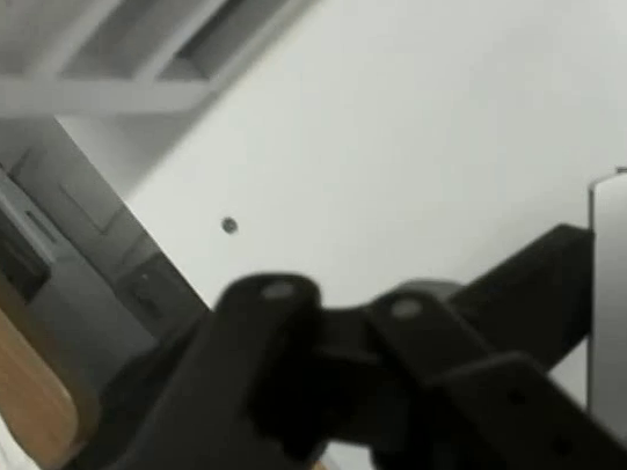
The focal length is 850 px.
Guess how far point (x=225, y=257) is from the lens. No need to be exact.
Around 45 centimeters.
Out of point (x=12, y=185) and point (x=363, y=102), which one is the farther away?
Point (x=12, y=185).
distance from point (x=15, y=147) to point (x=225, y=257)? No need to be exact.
Around 85 centimeters.
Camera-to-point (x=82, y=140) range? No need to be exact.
Around 48 centimeters.
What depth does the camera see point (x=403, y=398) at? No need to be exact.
Around 11 centimeters.
